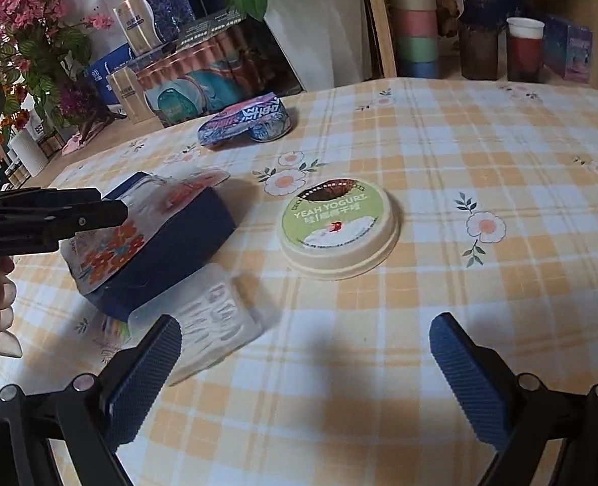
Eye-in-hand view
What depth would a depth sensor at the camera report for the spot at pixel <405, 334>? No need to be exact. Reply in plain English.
Close to 6 inches.
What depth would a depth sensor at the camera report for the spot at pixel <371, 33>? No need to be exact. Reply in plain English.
Close to 16 inches.
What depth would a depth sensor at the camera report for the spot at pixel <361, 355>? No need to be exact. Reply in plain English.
Close to 6 inches.
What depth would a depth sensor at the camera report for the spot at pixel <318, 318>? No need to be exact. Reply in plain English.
Close to 7 inches.
